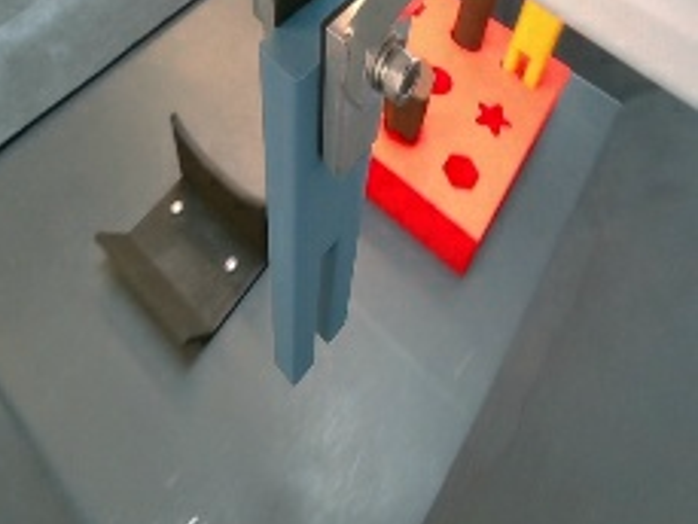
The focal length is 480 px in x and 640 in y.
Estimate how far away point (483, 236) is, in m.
0.440
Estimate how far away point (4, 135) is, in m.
0.513
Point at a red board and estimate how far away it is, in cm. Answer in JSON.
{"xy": [483, 123], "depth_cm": 48.9}
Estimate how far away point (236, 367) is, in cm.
41.6
